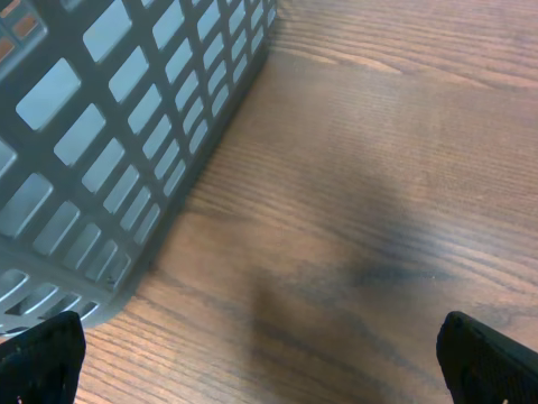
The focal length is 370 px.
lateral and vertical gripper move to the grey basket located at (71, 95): Left 7.0 cm, up 4.8 cm.
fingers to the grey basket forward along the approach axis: 6.8 cm.
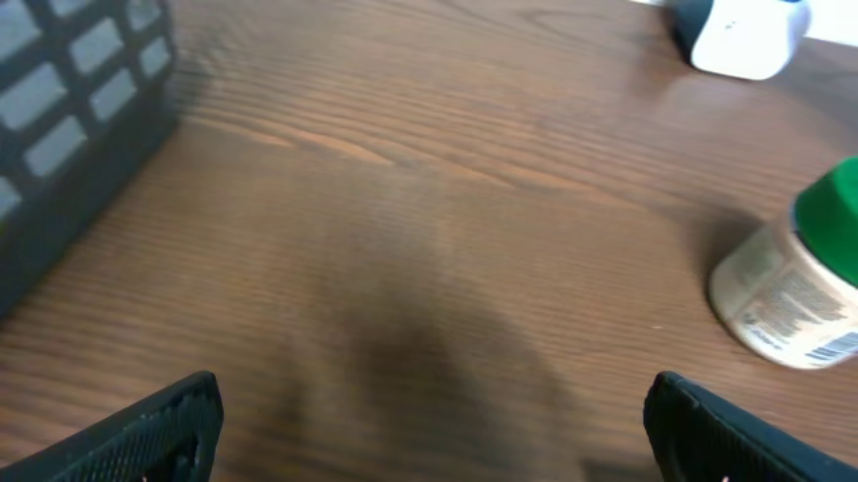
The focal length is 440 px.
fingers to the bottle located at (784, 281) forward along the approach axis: 9.0 cm.
